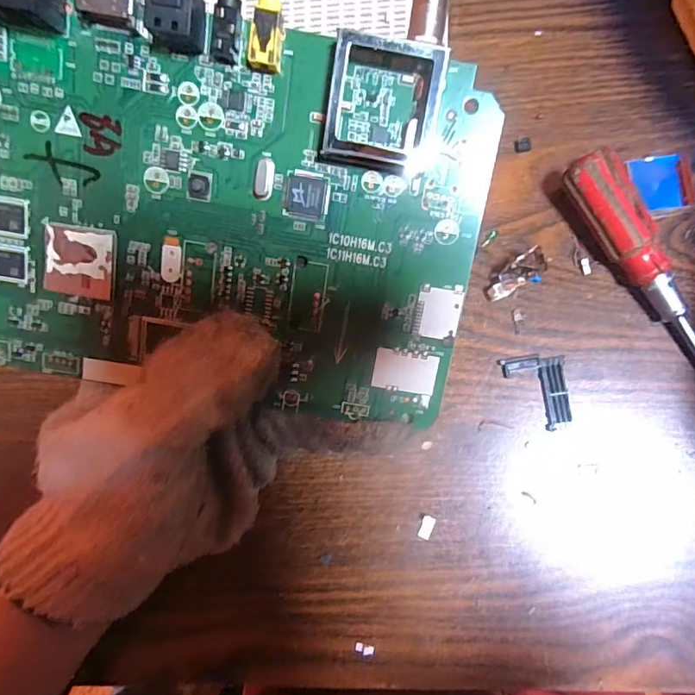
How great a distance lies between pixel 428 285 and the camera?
0.15 meters

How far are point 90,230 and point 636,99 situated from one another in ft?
0.84

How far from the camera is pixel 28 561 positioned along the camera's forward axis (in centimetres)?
16.8

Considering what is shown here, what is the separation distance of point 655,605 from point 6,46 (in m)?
0.31

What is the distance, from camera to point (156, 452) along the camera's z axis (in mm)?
137

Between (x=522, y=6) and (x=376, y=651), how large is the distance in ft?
1.10

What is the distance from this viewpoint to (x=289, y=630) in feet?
0.76

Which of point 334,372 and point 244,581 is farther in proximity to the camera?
point 244,581

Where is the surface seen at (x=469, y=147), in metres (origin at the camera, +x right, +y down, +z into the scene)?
(0.034, -0.055, 0.137)

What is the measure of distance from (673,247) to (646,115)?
69 mm

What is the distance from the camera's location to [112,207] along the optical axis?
14.4 cm

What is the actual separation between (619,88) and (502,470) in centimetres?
20.0

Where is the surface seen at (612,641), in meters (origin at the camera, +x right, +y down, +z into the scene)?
(0.122, 0.136, 0.213)

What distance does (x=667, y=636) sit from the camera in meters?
0.21

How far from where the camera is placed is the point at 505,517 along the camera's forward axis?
0.743 ft

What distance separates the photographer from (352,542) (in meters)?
0.23

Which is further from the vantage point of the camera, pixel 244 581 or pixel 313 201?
pixel 244 581

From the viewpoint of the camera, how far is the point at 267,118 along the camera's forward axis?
0.452 ft

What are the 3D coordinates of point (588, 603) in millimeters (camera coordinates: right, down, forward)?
(112, 119, 216)

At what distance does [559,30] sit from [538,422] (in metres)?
0.20

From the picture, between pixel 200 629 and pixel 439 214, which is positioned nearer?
pixel 439 214
